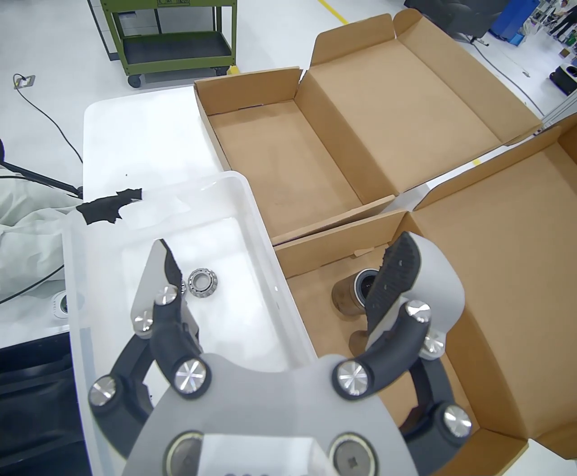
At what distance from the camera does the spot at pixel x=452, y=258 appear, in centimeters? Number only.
26.3
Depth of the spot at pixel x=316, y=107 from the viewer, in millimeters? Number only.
403
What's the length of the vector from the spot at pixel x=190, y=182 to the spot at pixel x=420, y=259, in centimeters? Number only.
23.6
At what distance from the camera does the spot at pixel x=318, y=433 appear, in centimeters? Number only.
4.7
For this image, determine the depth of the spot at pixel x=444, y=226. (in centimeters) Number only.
27.2
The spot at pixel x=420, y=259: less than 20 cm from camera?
Yes.
